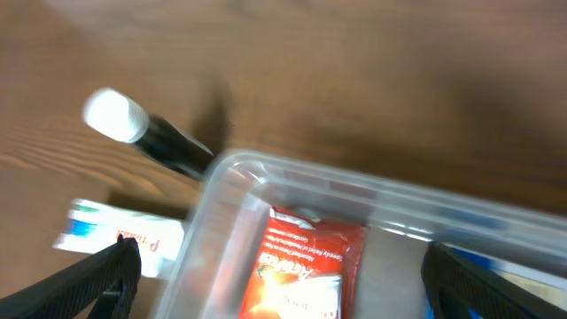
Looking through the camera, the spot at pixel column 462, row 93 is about 23.2 cm away.
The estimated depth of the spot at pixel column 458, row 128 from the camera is 22.4 cm.
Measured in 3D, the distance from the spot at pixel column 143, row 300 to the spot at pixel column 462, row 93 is 33.3 cm.
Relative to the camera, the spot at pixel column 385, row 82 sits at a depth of 25.8 cm.
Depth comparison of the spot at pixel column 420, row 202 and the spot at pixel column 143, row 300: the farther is the spot at pixel column 143, row 300.
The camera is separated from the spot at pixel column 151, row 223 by 25.3 cm.
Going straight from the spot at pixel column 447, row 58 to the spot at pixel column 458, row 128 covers 6.6 cm.
